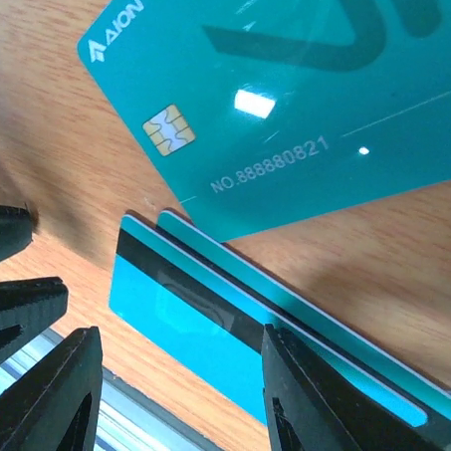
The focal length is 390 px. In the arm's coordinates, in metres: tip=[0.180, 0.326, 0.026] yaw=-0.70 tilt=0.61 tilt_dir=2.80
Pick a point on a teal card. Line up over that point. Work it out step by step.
Teal card: pixel (285, 98)
Spot straight below the gripper: (214, 303)
Gap right in the picture ≈ 0.010 m
Gap up in the picture ≈ 0.059 m
Picture right, in the arm's axes = (cos(yaw), sin(yaw)) = (cos(-0.70), sin(-0.70)) = (0.765, -0.644)
Picture up, in the arm's axes = (-sin(yaw), cos(yaw)) = (0.644, 0.765)
Move = gap right × picture right + gap up × picture up = 0.010 × (0.765, -0.644) + 0.059 × (0.644, 0.765) = (0.046, 0.039) m
New position = tip + move = (0.180, 0.326) + (0.046, 0.039) = (0.226, 0.365) m
Length of the move = √(0.046² + 0.039²) = 0.060 m
Already lined up (within 0.02 m)? 0.060 ≥ 0.02, so no
